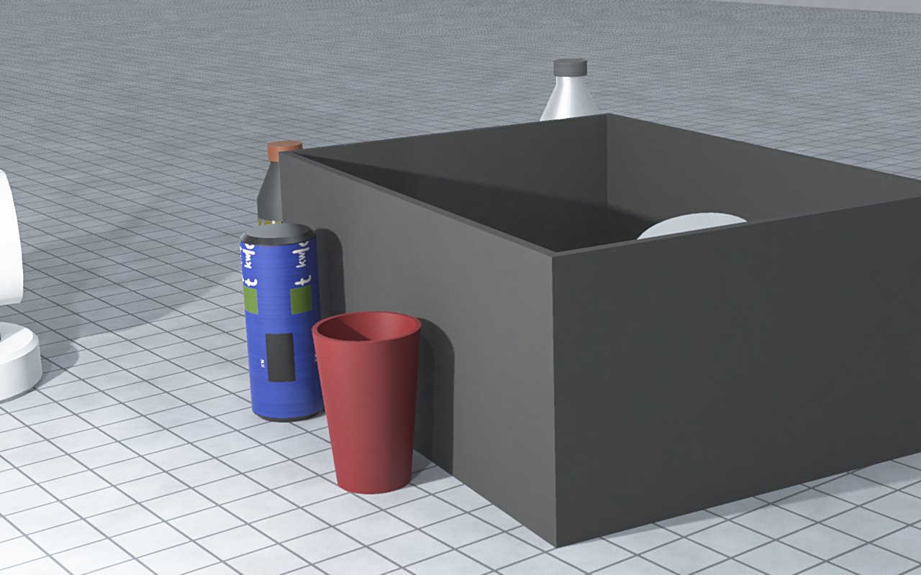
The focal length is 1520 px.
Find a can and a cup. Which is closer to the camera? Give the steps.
Can: at (282, 320), depth ≈ 104.9 cm
Cup: at (370, 397), depth ≈ 91.9 cm
Depths: 91.9 < 104.9
Answer: cup
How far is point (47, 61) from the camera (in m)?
3.350
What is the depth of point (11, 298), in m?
1.144
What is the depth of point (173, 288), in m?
1.437
